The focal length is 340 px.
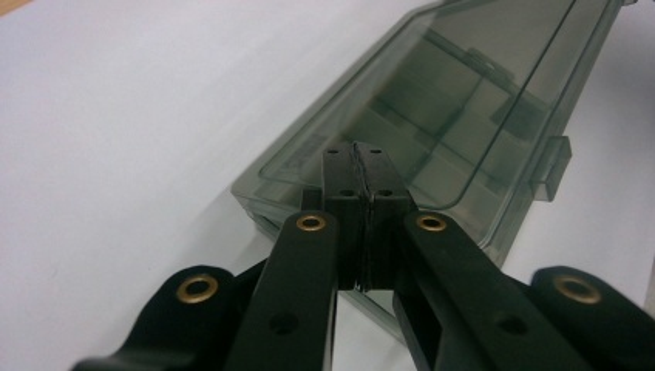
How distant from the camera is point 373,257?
89 mm

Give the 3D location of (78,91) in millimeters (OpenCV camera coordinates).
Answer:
(-175, -65, 234)

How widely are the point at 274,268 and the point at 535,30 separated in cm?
41.0

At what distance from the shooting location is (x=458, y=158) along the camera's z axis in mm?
263

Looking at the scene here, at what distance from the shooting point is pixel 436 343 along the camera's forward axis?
0.069 meters

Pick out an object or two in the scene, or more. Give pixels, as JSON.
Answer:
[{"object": "lid", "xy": [454, 99]}]

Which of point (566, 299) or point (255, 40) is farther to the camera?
point (255, 40)

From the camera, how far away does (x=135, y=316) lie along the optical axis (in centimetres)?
18.3

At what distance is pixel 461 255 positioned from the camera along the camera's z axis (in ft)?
0.222

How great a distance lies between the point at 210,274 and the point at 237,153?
6.97 inches

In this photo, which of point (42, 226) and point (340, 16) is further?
point (340, 16)

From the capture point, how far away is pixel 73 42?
0.250 metres

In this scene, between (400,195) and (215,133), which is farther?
(215,133)

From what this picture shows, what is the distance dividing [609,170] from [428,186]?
168 millimetres

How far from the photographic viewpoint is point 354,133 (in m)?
0.258

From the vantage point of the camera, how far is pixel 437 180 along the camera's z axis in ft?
0.824

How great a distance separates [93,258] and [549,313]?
220mm

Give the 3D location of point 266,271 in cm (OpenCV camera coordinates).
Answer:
(-1.1, 1.6, 6.3)
